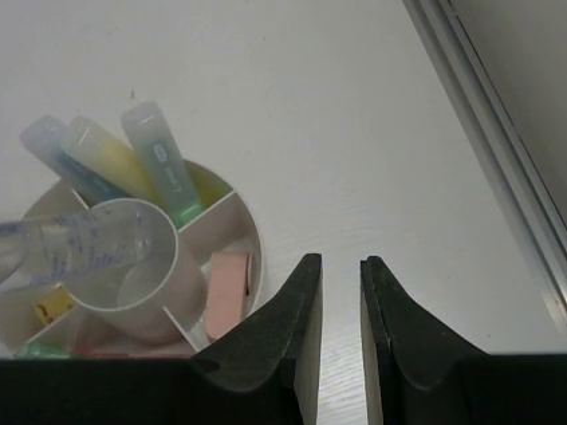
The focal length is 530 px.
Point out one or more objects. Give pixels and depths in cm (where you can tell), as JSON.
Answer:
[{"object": "bowl", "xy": [247, 229]}, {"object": "pink block", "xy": [223, 290], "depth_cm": 33.2}]

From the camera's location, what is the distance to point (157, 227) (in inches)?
11.98

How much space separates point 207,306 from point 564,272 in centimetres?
28.8

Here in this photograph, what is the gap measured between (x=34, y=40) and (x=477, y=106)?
408 millimetres

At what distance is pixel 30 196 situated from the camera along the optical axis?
432mm

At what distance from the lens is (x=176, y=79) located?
47.5 centimetres

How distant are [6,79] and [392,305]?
47.6cm

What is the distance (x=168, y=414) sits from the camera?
0.111 ft

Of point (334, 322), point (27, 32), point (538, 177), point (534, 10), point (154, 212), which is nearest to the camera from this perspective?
point (154, 212)

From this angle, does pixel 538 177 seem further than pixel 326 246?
Yes

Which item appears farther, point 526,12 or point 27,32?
point 27,32

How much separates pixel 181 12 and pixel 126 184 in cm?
24.7

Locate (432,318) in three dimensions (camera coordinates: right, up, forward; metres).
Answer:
(0.027, -0.019, 0.095)

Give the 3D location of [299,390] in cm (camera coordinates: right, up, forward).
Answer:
(0.2, -2.6, 7.7)

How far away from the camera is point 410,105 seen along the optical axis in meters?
0.46

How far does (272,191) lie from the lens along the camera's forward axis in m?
0.43

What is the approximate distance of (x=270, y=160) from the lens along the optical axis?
440mm

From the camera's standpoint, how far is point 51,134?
30.1 centimetres
